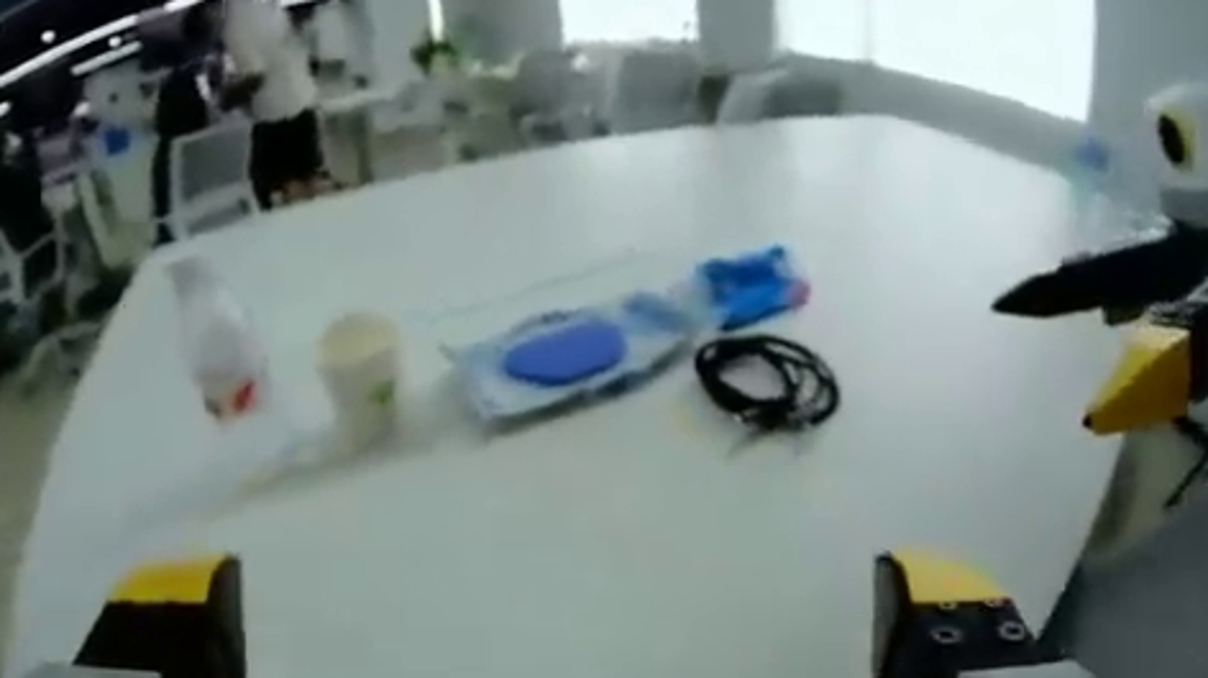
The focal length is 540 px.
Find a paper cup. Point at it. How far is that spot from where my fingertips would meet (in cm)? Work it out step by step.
Where the fingertips would meet: at (541, 542), depth ≈ 12.4 cm
Paper cup: at (359, 344), depth ≈ 37.9 cm
Forward = object depth - fingertip depth = 37.9 - 12.4 = 25.5 cm
Right of the fingertips ≈ -13.8 cm
Down from the fingertips ≈ -4.2 cm
Straight-line distance = sqrt(forward^2 + right^2 + down^2) = sqrt(25.5^2 + (-13.8)^2 + (-4.2)^2) = 29.3 cm
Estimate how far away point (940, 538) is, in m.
0.26
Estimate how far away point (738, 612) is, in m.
0.25
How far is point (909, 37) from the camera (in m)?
1.76
